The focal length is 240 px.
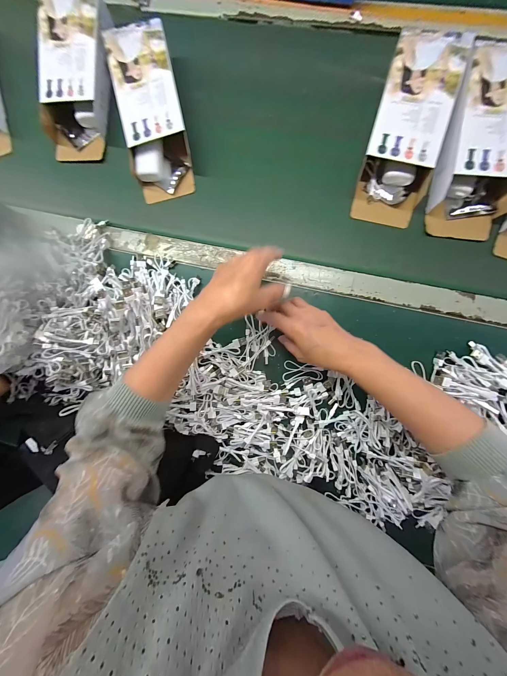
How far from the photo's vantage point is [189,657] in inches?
5.63

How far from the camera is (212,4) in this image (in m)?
0.417

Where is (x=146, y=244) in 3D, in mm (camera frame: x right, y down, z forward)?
(-191, -166, 422)

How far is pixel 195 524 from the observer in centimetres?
23.1

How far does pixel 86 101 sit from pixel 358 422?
0.688 metres

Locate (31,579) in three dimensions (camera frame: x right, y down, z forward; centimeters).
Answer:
(-13.9, 15.1, 14.8)

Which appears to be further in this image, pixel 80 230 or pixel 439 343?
pixel 80 230

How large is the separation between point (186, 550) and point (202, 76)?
2.143 feet

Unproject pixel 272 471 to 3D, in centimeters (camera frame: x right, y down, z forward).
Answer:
(3.1, 22.2, 39.3)

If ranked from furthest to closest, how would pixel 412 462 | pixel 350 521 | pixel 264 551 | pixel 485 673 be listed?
pixel 412 462 → pixel 350 521 → pixel 264 551 → pixel 485 673

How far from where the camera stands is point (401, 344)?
38.1 centimetres

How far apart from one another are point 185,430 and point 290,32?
702 millimetres

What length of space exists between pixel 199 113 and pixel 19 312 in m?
0.423

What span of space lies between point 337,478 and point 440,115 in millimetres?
561

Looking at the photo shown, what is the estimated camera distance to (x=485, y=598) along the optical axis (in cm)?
17.5

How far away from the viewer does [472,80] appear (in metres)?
0.332

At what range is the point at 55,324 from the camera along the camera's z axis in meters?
0.359

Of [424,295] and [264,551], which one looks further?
[424,295]

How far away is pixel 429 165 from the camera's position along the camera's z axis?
33.8cm

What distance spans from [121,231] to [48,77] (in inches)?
10.00

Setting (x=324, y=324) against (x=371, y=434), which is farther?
(x=371, y=434)

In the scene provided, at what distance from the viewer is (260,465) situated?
395 millimetres

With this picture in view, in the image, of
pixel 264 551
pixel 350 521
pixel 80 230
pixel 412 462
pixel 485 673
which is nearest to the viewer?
pixel 485 673
